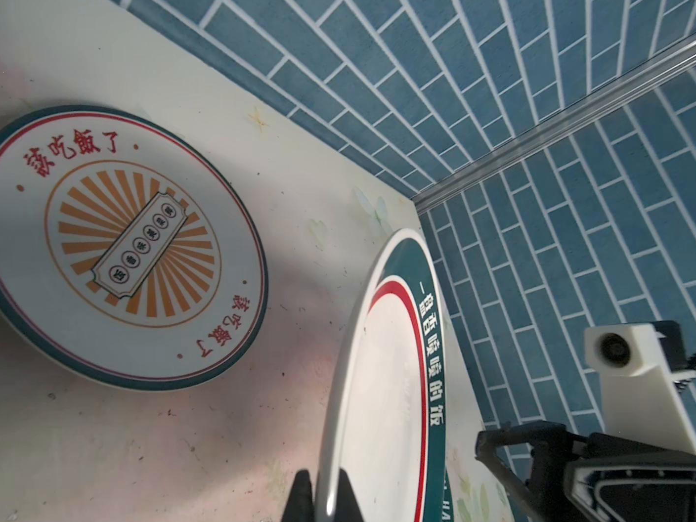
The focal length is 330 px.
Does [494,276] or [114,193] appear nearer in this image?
[114,193]

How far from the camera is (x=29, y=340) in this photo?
140mm

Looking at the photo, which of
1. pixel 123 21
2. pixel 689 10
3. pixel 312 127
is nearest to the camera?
pixel 123 21

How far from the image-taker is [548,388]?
65.1 centimetres

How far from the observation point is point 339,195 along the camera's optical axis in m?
0.489

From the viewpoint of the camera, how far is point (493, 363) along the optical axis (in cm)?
70.9

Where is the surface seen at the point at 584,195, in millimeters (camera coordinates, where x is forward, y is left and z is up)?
(673, -434, 110)

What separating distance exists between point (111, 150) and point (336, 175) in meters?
0.321

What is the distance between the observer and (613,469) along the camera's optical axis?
0.595ft

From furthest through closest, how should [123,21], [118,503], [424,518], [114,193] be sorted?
[123,21] > [114,193] > [424,518] > [118,503]

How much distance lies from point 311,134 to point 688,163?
61.0 cm

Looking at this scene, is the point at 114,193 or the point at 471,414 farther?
the point at 471,414

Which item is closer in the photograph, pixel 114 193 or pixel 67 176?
pixel 67 176

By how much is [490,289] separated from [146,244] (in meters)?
0.684

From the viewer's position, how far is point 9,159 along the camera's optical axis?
167 millimetres

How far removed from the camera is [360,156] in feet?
2.050

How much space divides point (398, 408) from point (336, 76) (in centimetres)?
40.9

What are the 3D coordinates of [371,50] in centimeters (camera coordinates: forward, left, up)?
(43.6, -2.6, 23.9)

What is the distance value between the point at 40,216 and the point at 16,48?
0.112 metres

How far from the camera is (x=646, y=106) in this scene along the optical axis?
0.646 m

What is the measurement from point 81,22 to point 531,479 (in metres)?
0.447

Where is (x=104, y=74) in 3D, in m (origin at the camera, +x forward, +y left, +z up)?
(0.248, 0.185, 0.131)

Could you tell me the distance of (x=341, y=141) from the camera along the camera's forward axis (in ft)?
1.875
